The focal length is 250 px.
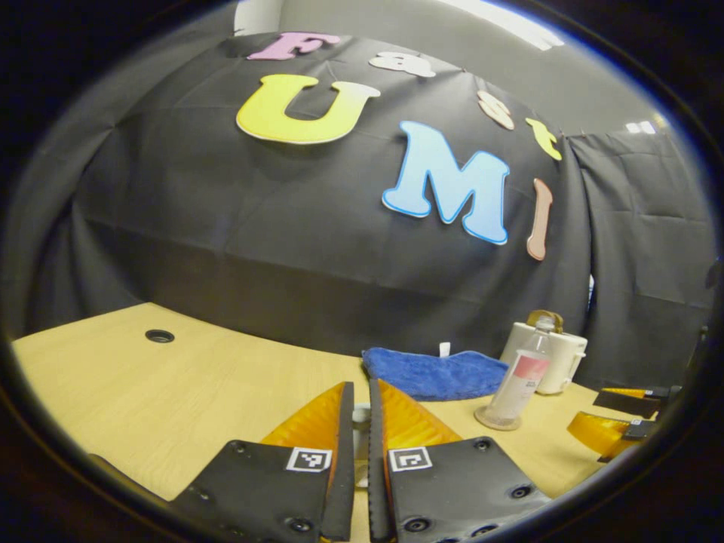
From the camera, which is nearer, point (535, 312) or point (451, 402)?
point (451, 402)

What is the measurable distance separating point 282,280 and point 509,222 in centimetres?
65.6

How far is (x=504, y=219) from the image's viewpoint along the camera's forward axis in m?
0.613

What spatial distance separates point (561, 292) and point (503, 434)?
78.0cm

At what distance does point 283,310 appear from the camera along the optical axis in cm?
49.4

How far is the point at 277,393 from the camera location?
0.950 feet

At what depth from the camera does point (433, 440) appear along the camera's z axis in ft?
0.226

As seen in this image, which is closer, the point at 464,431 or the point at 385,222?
the point at 464,431

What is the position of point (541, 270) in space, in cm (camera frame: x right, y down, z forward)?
(62.6, -0.9, 67.5)

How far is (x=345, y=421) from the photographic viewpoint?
86mm

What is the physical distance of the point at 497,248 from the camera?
611mm

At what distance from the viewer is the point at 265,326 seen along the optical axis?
1.607ft

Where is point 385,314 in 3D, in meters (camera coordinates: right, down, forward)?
(0.055, 0.114, 0.548)

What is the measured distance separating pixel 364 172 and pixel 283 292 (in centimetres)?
36.3

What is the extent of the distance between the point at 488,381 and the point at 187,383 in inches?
21.79

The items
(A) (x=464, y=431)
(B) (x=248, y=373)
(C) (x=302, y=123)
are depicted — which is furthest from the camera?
(C) (x=302, y=123)

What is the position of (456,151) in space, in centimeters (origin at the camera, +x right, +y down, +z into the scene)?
(27.9, -40.4, 59.2)

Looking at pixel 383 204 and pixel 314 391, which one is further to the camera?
pixel 383 204

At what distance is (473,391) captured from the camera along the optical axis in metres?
0.385

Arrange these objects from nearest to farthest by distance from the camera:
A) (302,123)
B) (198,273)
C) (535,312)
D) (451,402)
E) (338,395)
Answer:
(338,395) < (451,402) < (198,273) < (302,123) < (535,312)

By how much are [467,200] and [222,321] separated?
700 millimetres

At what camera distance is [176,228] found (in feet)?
1.356

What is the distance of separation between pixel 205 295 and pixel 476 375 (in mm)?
633
